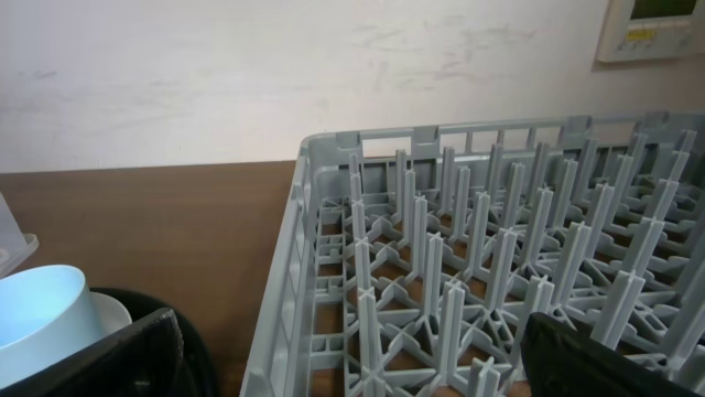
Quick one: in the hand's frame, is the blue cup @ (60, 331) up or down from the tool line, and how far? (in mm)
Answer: Go 92 mm down.
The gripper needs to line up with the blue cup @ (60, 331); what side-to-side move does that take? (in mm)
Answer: Should be 176 mm left.
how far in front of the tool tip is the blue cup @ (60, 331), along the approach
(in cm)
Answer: Something like 8.9 cm.
